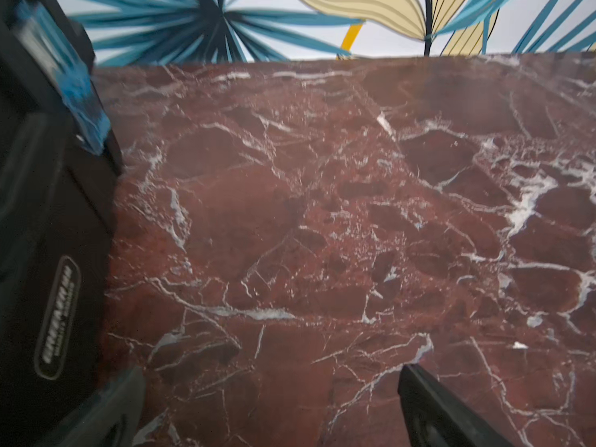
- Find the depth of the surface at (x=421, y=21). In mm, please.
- 461 mm.
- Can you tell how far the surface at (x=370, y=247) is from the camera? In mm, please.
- 244 mm.
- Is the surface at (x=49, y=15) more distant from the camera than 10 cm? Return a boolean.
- True
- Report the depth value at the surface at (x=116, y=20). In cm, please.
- 35.4 cm.
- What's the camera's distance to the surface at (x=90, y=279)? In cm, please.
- 15.5 cm.
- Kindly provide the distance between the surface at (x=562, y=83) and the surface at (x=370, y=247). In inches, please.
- 17.6 in.
